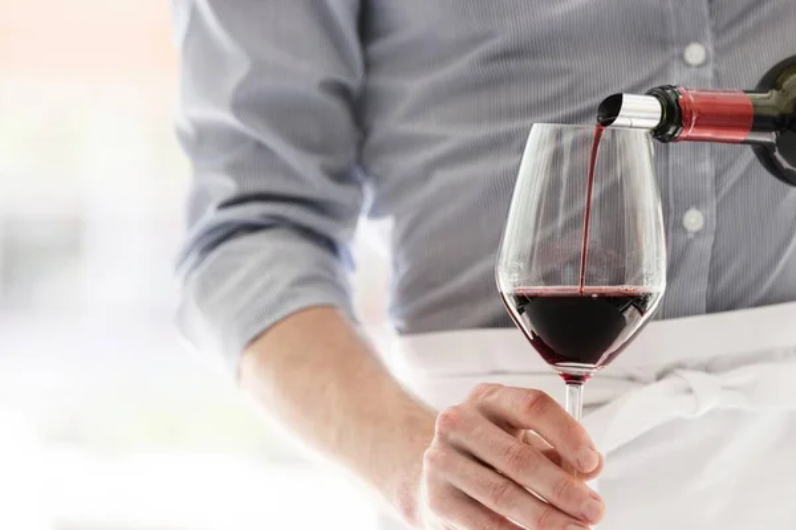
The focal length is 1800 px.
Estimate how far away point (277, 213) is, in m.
1.318
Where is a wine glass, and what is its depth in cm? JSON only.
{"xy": [583, 248], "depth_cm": 94.5}
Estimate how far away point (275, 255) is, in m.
1.287
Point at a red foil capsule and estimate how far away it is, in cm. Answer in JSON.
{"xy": [715, 115], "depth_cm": 95.5}
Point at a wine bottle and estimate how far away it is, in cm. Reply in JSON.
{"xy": [719, 117], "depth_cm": 95.7}
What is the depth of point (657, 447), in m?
1.172
